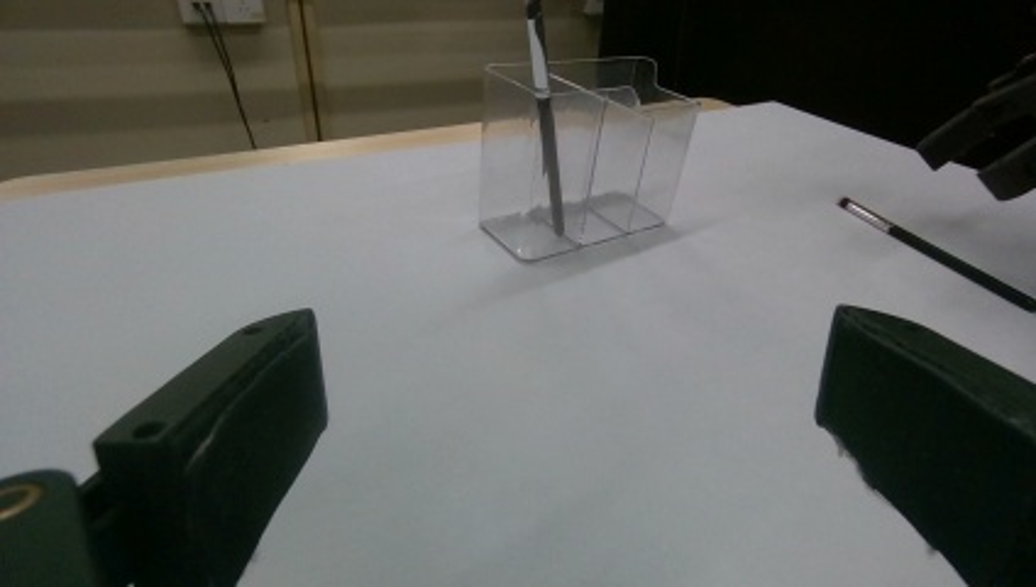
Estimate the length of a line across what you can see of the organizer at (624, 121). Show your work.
True size: about 13.1 cm
Edges: (481, 164), (684, 153)
Size in pixels = sqrt((684 - 481)^2 + (164 - 153)^2) = 203 px
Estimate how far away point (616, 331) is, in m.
0.28
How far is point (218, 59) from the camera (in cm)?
123.9
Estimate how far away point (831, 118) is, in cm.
115.3
